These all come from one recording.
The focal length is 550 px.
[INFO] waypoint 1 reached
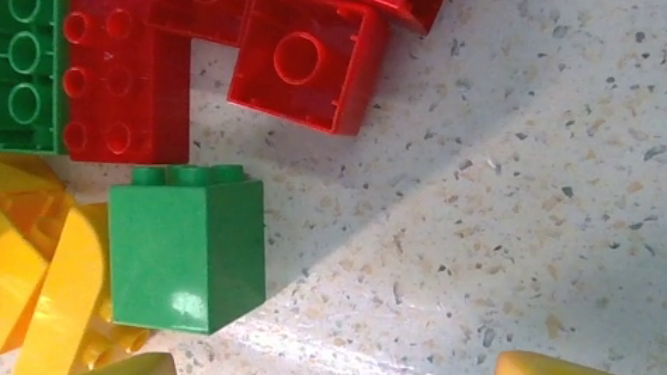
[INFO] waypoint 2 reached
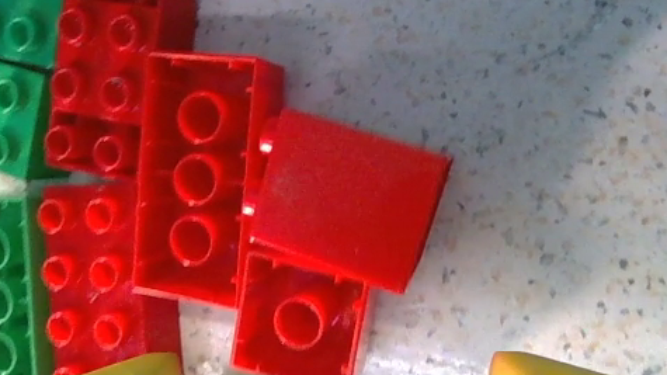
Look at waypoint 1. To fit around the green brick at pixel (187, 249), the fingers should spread 4.3 cm.
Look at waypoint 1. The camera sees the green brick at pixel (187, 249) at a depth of 14.0 cm.
